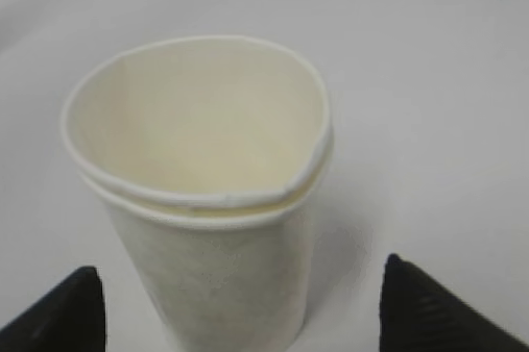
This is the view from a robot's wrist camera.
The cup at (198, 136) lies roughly 69 millimeters from the fingertips.
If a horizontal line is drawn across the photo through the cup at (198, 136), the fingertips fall below it.
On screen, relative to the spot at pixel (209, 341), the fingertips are higher.
